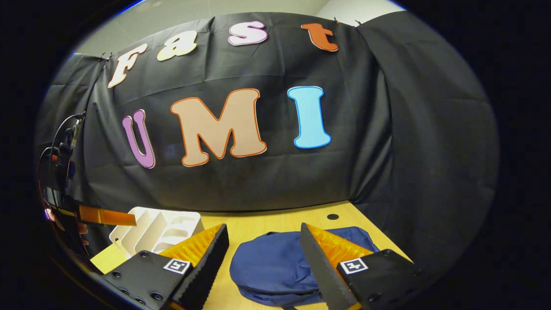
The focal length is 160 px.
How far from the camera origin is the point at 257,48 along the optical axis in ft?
1.835

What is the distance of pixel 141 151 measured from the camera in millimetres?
565

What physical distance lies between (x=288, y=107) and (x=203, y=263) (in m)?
0.662

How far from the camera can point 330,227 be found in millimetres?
568

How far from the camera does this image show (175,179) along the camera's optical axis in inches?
25.39

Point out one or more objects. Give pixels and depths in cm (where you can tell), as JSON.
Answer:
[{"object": "yellow wooden table", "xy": [256, 224], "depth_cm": 64.3}, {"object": "white organizer tray", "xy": [160, 231]}, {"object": "dark blue schoolbag", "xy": [272, 268], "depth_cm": 29.4}]

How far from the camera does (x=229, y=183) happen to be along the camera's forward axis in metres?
0.685

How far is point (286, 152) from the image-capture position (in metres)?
0.681

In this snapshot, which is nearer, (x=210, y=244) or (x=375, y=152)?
(x=210, y=244)

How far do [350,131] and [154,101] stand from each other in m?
0.943

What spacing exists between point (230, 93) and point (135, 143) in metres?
0.560

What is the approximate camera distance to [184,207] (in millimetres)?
687

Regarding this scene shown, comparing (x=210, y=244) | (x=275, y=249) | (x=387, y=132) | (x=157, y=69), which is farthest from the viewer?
(x=387, y=132)

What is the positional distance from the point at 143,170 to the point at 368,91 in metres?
1.269

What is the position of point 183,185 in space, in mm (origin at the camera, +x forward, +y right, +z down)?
(659, -449, 166)

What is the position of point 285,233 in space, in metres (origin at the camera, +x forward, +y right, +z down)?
(0.465, 0.038, 0.299)

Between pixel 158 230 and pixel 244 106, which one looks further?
pixel 244 106

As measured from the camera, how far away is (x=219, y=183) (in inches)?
26.81
